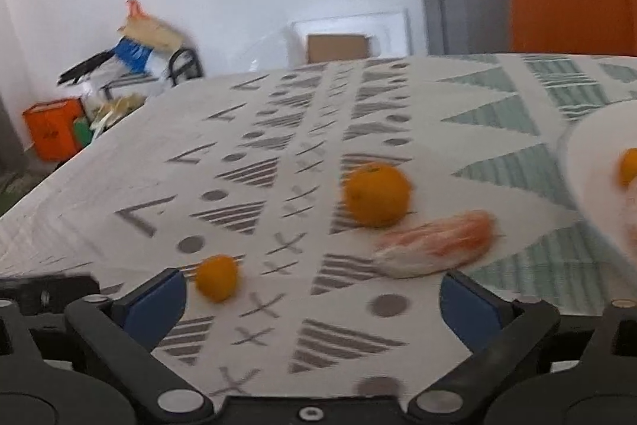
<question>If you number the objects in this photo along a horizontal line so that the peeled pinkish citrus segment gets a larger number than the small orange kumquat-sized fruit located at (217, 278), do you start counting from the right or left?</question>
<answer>left</answer>
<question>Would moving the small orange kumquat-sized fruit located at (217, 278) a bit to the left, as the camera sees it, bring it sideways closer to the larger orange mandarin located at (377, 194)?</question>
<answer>no</answer>
